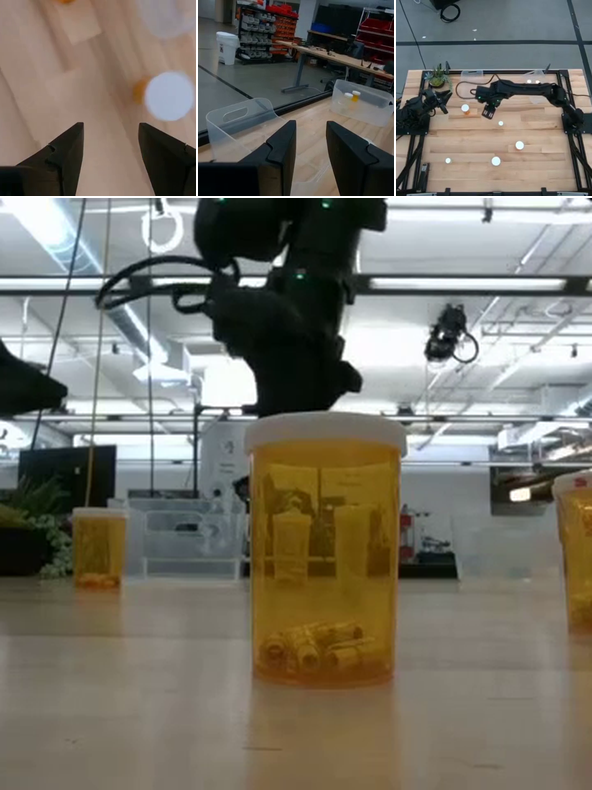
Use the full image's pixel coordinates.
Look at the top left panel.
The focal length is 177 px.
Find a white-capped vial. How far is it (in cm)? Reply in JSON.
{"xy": [170, 95], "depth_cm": 15.9}
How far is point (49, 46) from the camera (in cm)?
21.6
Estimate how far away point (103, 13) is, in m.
0.21
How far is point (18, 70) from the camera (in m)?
0.22
